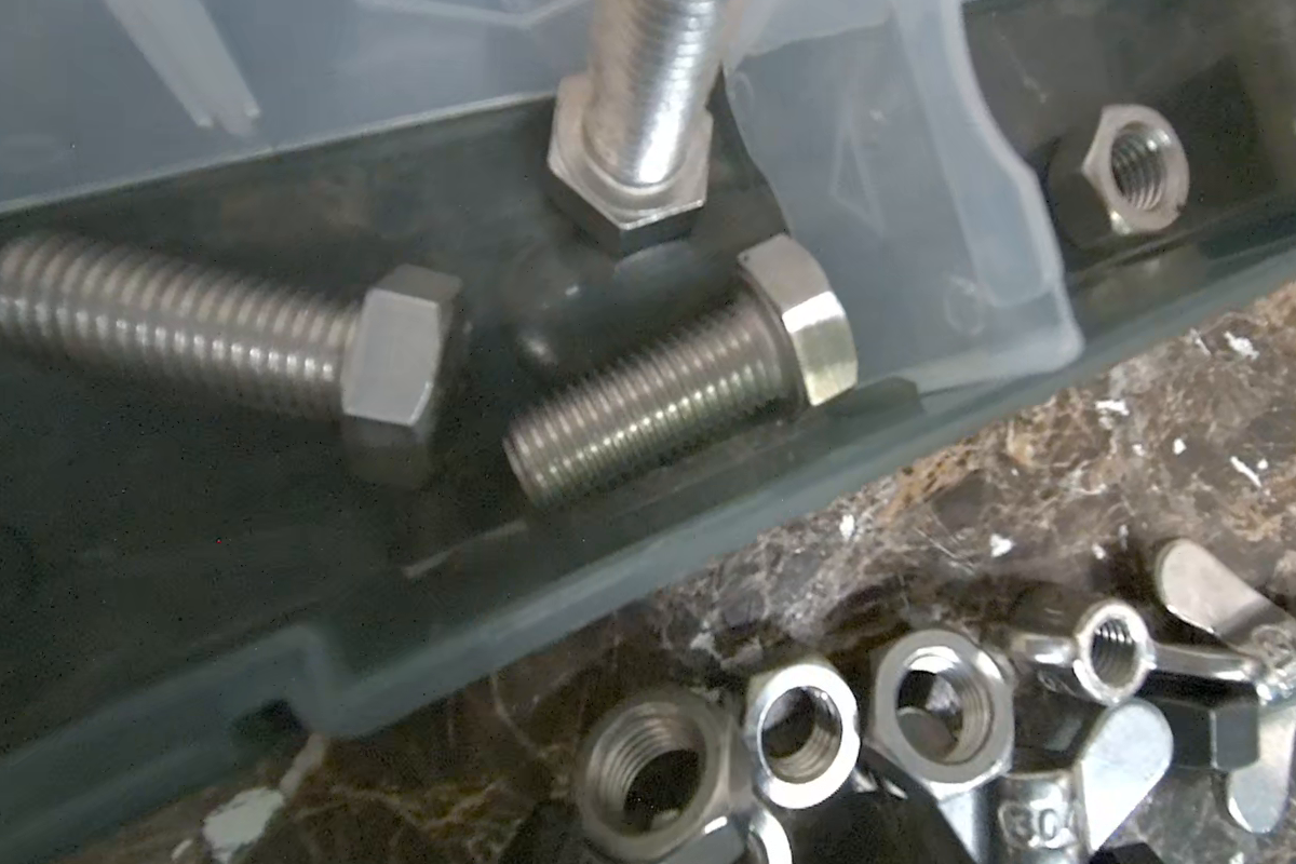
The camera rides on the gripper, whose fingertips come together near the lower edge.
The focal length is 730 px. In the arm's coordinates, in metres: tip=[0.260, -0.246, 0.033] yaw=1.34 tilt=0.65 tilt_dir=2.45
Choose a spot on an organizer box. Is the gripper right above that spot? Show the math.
Organizer box: pixel (39, 680)
Spot straight below the gripper: (718, 840)
Error right in the image ≈ -0.083 m
Error up in the image ≈ 0.022 m
Image right, in the arm's axes = (cos(yaw), sin(yaw)) = (cos(1.34), sin(1.34)) = (0.229, 0.973)
Image up, in the arm's axes = (-sin(yaw), cos(yaw)) = (-0.973, 0.229)
Move = error right × image right + error up × image up = -0.083 × (0.229, 0.973) + 0.022 × (-0.973, 0.229) = (-0.040, -0.076) m
Target = tip + move = (0.260, -0.246) + (-0.040, -0.076) = (0.220, -0.322) m
Distance to move = √((-0.040)² + (-0.076)²) = 0.086 m
Lined up (within 0.02 m)? 0.086 ≥ 0.02, so no
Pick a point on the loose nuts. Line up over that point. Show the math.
Loose nuts: pixel (937, 737)
Spot straight below the gripper: (718, 840)
Error right in the image ≈ 0.042 m
Error up in the image ≈ 0.006 m
Image right, in the arm's axes = (cos(yaw), sin(yaw)) = (cos(1.34), sin(1.34)) = (0.229, 0.973)
Image up, in the arm's axes = (-sin(yaw), cos(yaw)) = (-0.973, 0.229)
Move = error right × image right + error up × image up = 0.042 × (0.229, 0.973) + 0.006 × (-0.973, 0.229) = (0.004, 0.042) m
Target = tip + move = (0.260, -0.246) + (0.004, 0.042) = (0.264, -0.204) m
Distance to move = √(0.004² + 0.042²) = 0.042 m
Lined up before moving (within 0.02 m)? 0.042 ≥ 0.02, so no
